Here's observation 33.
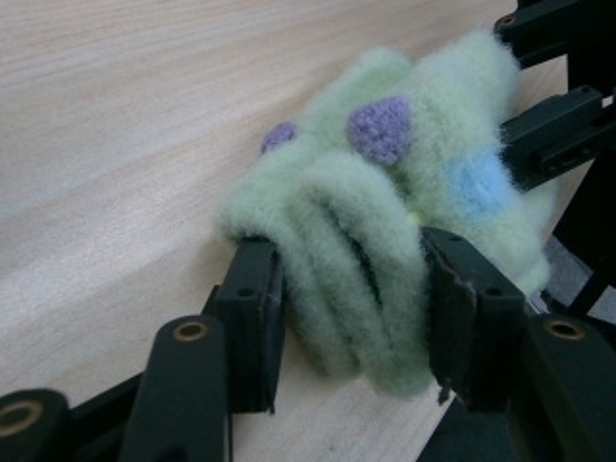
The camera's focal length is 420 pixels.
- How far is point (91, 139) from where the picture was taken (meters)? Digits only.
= 0.109
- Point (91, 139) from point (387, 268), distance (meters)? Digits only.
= 0.083
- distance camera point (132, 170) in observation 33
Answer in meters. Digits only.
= 0.111
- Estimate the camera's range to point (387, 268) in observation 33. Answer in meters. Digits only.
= 0.086
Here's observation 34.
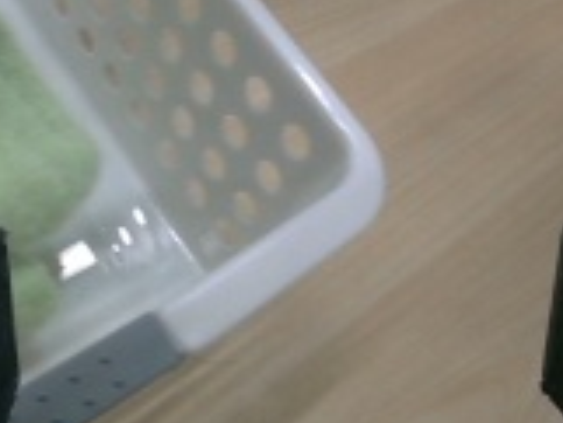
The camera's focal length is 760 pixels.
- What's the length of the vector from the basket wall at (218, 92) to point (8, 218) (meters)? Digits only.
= 0.062
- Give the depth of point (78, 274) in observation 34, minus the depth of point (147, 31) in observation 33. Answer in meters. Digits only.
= 0.088
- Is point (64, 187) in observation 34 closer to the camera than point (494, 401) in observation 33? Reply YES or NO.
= NO
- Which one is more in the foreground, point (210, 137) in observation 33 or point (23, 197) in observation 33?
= point (23, 197) in observation 33
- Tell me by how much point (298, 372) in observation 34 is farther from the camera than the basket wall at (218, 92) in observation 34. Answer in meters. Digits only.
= 0.035
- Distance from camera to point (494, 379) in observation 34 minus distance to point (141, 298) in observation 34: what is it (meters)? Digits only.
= 0.036
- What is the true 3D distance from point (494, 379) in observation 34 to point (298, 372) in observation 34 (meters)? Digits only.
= 0.071
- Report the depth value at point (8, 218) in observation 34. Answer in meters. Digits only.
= 0.172
